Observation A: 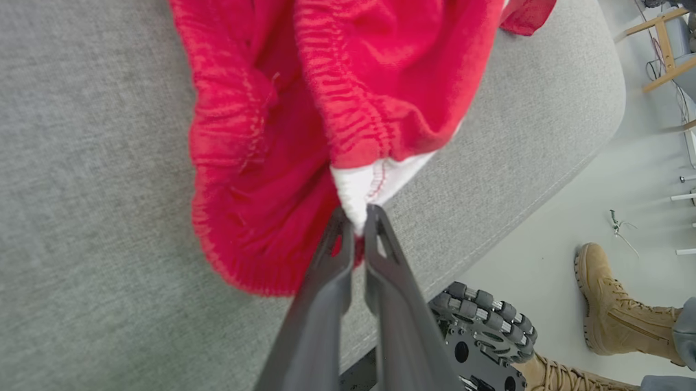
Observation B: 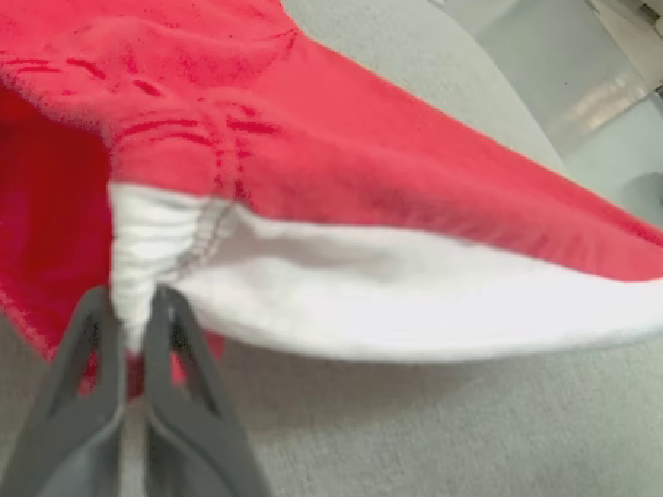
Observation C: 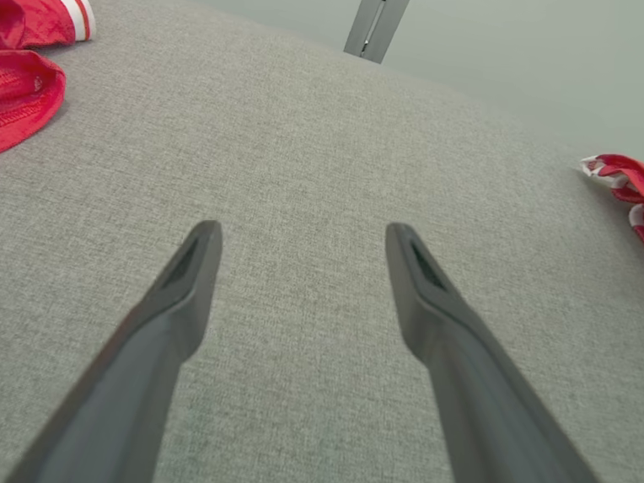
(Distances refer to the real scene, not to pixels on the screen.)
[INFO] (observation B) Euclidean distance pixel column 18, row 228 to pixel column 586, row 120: 312.1 centimeters.
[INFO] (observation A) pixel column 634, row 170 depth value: 131.9 centimeters.
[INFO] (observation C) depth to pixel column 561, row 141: 41.9 centimeters.
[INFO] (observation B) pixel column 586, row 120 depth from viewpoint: 307.3 centimeters.
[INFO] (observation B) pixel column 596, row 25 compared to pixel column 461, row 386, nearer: Pixel column 461, row 386.
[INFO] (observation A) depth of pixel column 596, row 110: 33.2 centimeters.
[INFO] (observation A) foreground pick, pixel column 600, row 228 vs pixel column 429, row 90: Pixel column 429, row 90.
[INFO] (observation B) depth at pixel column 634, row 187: 294.4 centimeters.
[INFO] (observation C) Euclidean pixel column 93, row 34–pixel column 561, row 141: 42.8 centimeters.
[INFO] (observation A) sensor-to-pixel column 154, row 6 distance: 10.4 centimeters.
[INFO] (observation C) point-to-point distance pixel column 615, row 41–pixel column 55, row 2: 84.9 centimeters.
